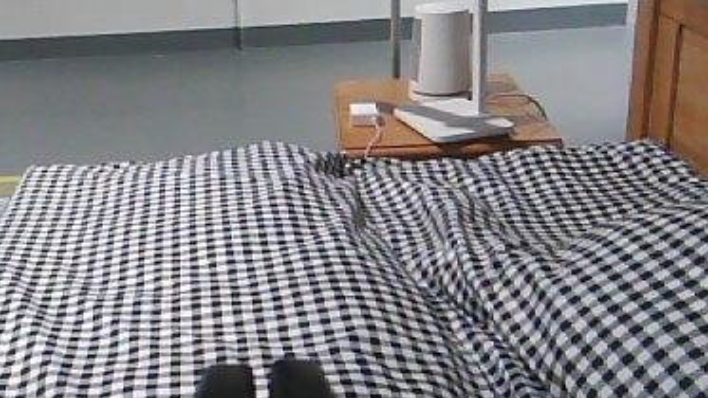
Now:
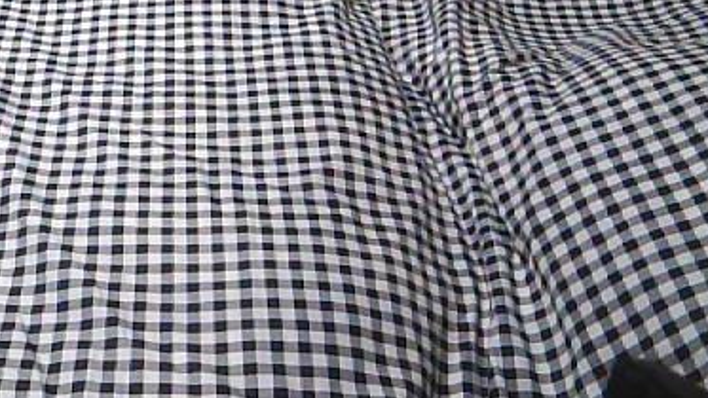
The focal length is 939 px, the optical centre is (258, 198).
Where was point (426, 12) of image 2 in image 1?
[432, 230]
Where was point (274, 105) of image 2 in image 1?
[296, 295]
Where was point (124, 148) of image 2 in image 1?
[155, 340]
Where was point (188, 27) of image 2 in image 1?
[211, 249]
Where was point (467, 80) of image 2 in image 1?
[478, 265]
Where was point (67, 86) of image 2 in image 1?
[99, 302]
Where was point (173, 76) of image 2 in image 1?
[199, 285]
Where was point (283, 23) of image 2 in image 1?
[299, 238]
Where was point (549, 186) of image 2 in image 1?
[571, 327]
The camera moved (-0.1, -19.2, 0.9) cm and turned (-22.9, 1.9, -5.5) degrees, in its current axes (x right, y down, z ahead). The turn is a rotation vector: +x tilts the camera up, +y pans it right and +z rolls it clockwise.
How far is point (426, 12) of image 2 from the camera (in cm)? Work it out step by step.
Same point in image 1: (432, 230)
Lens distortion: small
Corrected for the turn = (432, 230) rotated by (22.9, -1.9, 5.5) degrees = (425, -143)
Shift in y = -143 - 12 = -155 px
Pixels from centre = -143 - 198 = -341 px
Depth = (focal length * move down - pixels from centre * move ahead) / shift = (939 * (-19.2) - (-341) * 0.9) / (-155) = (-18028.8 - (-306.9)) / (-155) = -17721.9 / (-155) = 114.3 cm
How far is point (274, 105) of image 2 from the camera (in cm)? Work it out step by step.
Same point in image 1: (296, 295)
Lens distortion: small
Corrected for the turn = (296, 295) rotated by (22.9, -1.9, 5.5) degrees = (274, -87)
Shift in y = -87 - 105 = -192 px
Pixels from centre = -87 - 198 = -285 px
Depth = (focal length * move down - pixels from centre * move ahead) / shift = (939 * (-19.2) - (-285) * 0.9) / (-192) = (-18028.8 - (-256.5)) / (-192) = -17772.3 / (-192) = 92.6 cm
